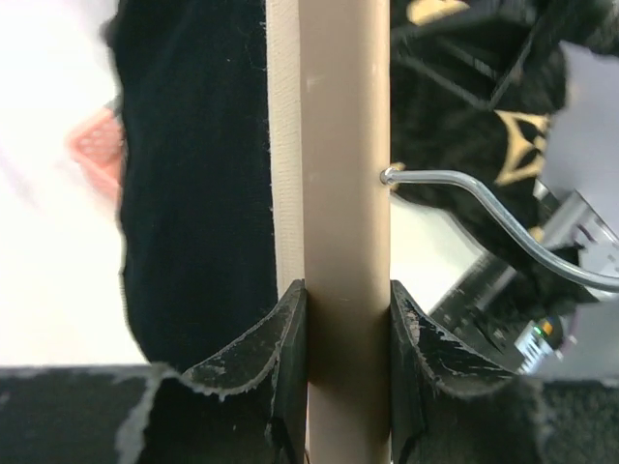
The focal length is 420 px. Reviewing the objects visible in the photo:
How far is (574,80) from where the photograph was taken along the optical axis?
27.17 inches

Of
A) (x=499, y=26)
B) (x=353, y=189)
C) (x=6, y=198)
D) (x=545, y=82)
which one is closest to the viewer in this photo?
(x=353, y=189)

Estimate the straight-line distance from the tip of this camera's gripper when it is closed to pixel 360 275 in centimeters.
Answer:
3.5

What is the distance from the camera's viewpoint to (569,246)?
0.532 m

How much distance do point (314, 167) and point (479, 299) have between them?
0.593 metres

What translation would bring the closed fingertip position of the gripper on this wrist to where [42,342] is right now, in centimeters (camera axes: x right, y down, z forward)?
(-29.0, 9.6, 31.3)

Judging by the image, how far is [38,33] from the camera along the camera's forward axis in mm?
600

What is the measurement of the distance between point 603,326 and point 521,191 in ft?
1.094

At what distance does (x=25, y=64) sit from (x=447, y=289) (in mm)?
653

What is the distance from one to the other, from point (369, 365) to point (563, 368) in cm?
66.2

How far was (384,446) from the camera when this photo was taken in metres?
0.122

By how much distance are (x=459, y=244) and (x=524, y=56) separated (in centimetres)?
45.9

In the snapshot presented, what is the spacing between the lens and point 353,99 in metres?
0.109

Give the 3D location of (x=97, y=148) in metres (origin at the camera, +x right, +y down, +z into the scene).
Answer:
(-0.241, -0.096, 0.506)

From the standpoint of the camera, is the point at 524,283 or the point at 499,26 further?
the point at 524,283

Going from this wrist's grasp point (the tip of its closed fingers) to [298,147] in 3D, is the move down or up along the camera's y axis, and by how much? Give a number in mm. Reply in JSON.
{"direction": "up", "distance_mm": 43}

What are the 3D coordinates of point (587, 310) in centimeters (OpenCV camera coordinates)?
(49.1, 13.9, 68.3)

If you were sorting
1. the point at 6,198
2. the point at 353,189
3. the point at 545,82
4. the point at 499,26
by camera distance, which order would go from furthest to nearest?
the point at 545,82 > the point at 6,198 > the point at 499,26 > the point at 353,189

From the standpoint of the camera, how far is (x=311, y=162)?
114 mm

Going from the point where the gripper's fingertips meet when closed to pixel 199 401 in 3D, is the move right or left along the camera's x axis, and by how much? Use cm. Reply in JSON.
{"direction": "left", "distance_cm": 2.6}

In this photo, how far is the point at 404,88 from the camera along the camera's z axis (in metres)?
0.543

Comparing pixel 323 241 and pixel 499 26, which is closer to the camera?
pixel 323 241

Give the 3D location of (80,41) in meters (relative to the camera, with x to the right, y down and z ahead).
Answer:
(-0.314, -0.265, 0.613)

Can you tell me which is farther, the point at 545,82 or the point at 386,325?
the point at 545,82

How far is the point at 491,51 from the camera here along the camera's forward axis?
23.9 cm

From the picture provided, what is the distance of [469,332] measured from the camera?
60.0 centimetres

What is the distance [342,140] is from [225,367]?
6.5 cm
